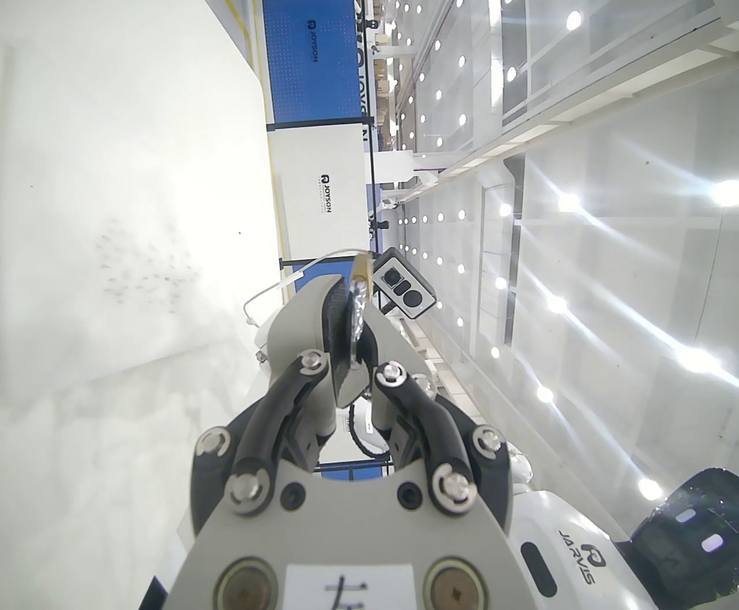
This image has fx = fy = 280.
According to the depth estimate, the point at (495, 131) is 21 ft from the camera.
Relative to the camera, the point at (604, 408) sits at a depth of 17 ft.
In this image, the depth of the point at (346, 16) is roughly 8 ft.
